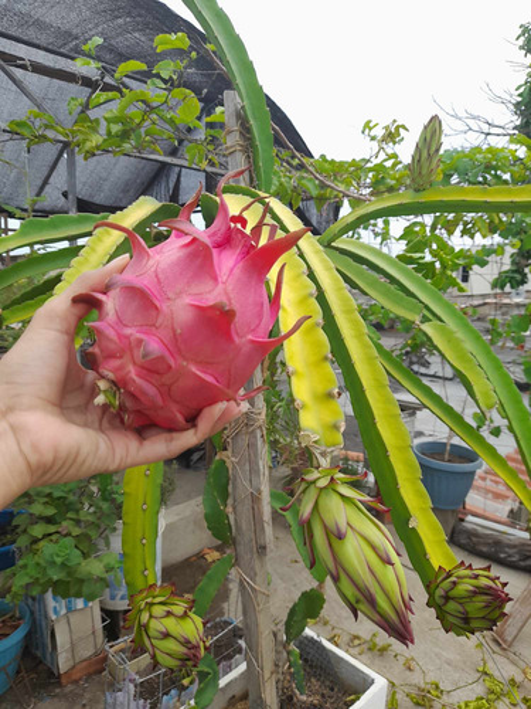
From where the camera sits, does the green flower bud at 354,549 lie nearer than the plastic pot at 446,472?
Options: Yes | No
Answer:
Yes
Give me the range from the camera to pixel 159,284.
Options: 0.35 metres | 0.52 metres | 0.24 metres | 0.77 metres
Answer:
0.52 metres
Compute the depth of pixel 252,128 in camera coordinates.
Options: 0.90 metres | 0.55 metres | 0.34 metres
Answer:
0.90 metres
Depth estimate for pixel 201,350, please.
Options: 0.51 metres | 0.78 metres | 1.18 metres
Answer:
0.51 metres
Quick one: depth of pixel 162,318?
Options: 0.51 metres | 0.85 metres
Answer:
0.51 metres
